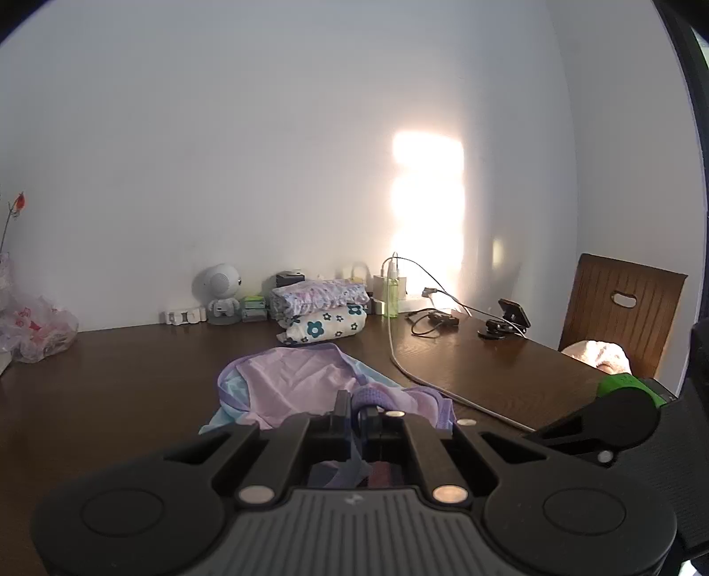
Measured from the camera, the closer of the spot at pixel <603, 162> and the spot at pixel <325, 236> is the spot at pixel <325, 236>.
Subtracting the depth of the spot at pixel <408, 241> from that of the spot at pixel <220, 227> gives -18 centimeters.
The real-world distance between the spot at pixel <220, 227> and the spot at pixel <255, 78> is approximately 40 centimeters.
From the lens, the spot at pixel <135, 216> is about 64 centimeters away.
